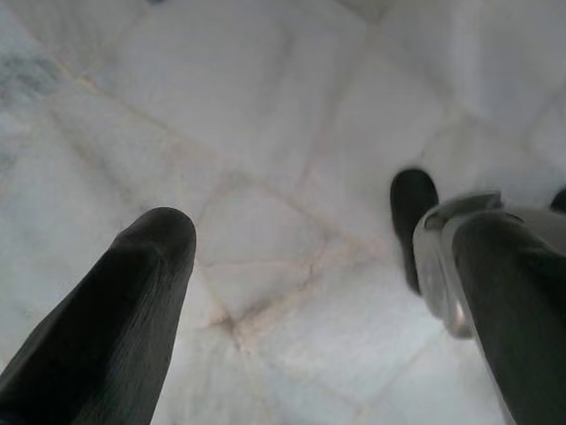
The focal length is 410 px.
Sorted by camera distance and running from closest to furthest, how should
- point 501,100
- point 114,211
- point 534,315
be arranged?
point 534,315 → point 501,100 → point 114,211

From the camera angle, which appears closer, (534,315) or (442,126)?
(534,315)

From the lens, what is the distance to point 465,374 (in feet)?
1.92

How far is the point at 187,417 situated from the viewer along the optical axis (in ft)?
2.10

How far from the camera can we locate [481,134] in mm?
547

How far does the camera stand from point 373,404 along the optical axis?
60.3cm

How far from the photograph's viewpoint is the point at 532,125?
54.0 cm

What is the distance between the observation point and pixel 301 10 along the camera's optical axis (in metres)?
0.55

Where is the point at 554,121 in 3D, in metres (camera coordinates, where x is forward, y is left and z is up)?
(0.537, -0.372, 0.125)

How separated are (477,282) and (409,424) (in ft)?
2.00

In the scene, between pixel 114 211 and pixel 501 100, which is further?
pixel 114 211

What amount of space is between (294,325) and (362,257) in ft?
0.47

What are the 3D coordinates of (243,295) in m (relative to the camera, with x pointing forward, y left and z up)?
(0.607, 0.059, -0.124)

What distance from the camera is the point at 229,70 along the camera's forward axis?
22.29 inches

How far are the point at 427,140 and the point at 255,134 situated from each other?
242 mm

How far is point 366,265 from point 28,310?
20.74 inches

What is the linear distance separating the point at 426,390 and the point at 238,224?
0.37 meters

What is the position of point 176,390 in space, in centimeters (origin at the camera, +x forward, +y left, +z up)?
(63.9, 16.6, -28.0)

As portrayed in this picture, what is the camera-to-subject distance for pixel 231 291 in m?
0.61

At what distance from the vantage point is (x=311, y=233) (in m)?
0.58

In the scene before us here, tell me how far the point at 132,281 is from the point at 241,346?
1.902 feet

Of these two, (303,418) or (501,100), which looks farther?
(303,418)

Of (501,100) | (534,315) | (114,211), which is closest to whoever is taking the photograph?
(534,315)
